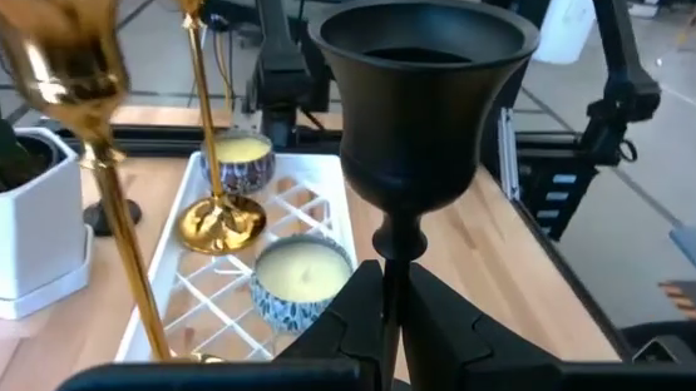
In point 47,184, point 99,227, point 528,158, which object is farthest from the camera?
point 528,158

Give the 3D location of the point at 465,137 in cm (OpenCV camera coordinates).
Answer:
(2.3, -1.1, 7.8)

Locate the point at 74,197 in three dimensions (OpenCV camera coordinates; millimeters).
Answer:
(-270, 2, 402)

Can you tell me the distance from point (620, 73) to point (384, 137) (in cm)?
78.1

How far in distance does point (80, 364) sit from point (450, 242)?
47.6cm

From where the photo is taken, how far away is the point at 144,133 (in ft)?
2.32

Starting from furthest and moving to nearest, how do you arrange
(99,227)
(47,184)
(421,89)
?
(99,227) → (47,184) → (421,89)

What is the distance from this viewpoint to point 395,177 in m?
0.08

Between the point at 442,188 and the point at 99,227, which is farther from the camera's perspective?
the point at 99,227

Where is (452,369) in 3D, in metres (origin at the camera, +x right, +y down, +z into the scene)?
(0.016, 0.027, 0.061)

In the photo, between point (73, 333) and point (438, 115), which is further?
point (73, 333)

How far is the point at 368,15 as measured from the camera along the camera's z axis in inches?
3.52

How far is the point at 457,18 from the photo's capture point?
88 millimetres

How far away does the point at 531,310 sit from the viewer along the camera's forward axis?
502 mm

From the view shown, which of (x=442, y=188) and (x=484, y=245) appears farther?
(x=484, y=245)

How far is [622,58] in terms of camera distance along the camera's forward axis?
0.67 meters

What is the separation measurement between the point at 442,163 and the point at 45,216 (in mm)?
415

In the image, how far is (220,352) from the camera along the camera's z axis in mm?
420

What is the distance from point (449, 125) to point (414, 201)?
17 millimetres

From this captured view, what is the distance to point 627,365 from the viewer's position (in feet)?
0.11

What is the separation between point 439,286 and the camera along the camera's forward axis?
8.8 cm

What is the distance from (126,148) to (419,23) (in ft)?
2.30
